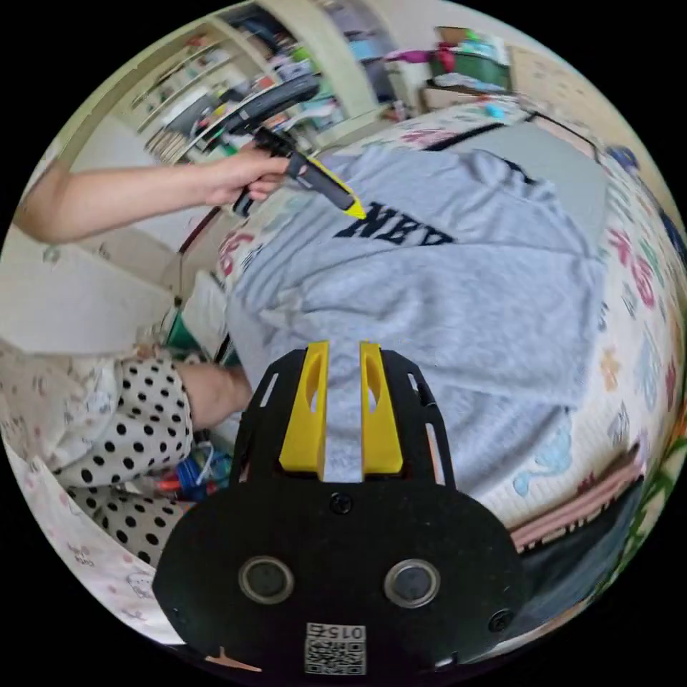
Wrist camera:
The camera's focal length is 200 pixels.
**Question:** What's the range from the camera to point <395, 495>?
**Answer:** 4.6 cm

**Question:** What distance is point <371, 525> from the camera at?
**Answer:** 4.0 cm

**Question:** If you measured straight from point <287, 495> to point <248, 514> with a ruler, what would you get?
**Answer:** 1.3 cm

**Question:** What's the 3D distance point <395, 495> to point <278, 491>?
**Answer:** 3.3 cm

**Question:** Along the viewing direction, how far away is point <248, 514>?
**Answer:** 4.0 cm

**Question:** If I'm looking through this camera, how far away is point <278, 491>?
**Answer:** 4.7 cm

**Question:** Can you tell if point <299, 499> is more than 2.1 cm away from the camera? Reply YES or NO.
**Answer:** YES

